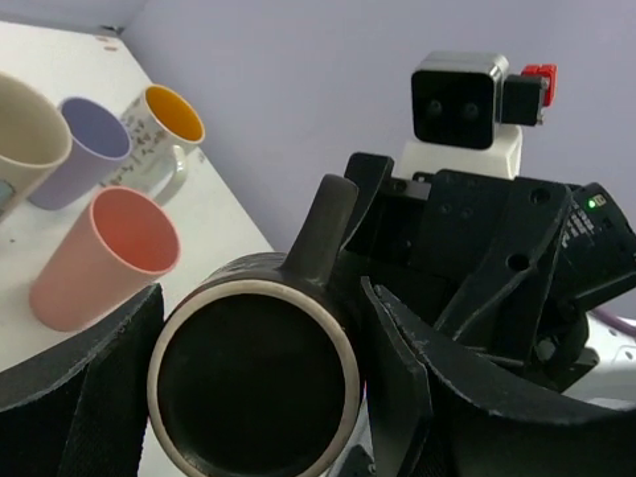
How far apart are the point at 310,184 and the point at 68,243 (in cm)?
48.3

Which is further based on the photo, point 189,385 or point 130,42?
point 130,42

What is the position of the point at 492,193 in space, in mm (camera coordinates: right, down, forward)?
(78, -20, 234)

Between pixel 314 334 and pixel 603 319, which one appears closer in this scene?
pixel 314 334

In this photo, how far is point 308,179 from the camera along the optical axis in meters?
0.837

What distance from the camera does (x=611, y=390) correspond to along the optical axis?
0.389m

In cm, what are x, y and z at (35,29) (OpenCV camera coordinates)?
(-38.4, -28.4, 67.3)

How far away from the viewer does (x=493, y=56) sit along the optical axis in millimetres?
248

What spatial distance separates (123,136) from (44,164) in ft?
0.526

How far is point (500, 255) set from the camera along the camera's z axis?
0.681 feet

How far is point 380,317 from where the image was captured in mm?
117

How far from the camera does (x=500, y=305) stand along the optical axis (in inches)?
8.62

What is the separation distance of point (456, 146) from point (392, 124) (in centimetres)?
52.7

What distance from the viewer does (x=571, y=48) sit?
0.676 m

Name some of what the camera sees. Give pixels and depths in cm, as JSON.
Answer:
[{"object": "lavender tumbler", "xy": [86, 151], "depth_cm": 45.8}, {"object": "salmon-pink plastic tumbler", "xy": [105, 256], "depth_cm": 38.4}]

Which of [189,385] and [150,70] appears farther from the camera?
[150,70]

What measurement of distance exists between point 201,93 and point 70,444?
85.4cm

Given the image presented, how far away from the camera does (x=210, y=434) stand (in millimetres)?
119
